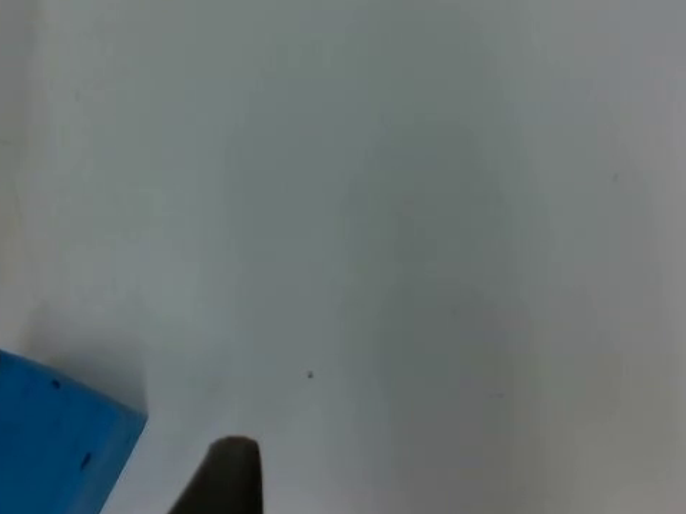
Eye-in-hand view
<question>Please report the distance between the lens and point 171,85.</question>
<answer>37.7 cm.</answer>
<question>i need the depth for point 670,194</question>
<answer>It's 35.8 cm away.</answer>
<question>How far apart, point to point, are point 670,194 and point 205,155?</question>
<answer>It's about 19.0 cm.</answer>
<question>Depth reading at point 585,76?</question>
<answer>37.2 cm, roughly.</answer>
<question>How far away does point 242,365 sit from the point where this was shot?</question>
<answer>Close to 34.4 cm.</answer>
